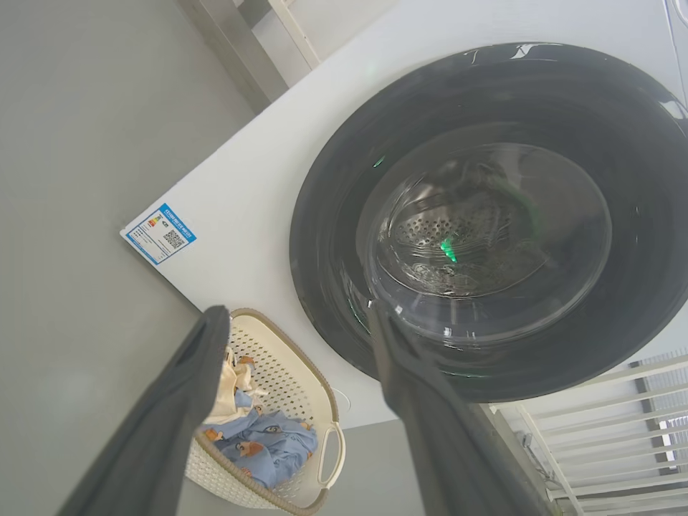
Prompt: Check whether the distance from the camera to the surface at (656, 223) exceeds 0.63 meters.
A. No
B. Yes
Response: A

